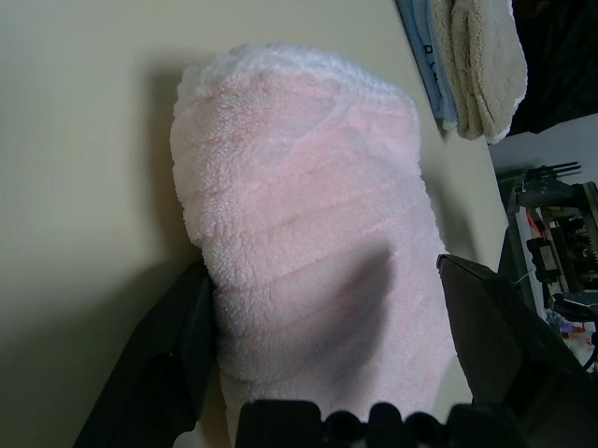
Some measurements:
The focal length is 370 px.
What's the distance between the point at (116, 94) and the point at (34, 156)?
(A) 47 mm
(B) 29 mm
B

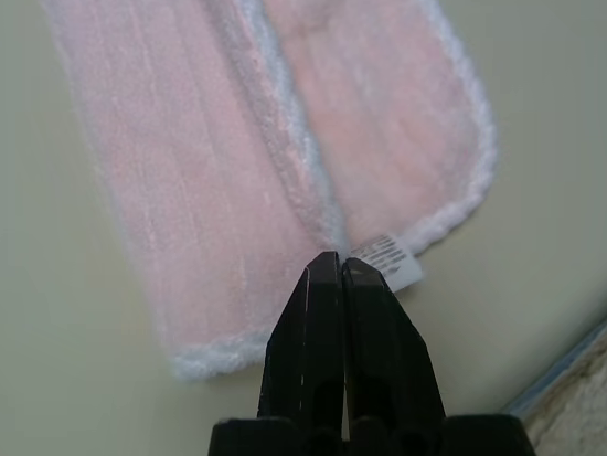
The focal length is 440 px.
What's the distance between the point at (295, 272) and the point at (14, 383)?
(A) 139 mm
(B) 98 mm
B

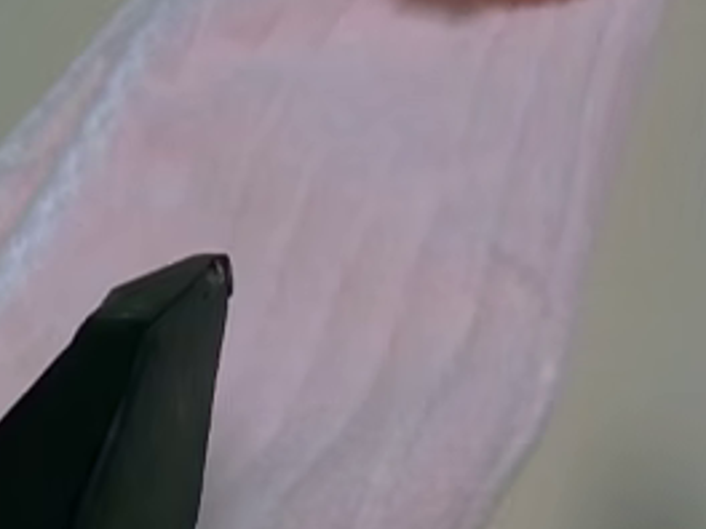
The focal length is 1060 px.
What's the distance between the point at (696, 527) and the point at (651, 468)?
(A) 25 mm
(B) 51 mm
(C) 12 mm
C

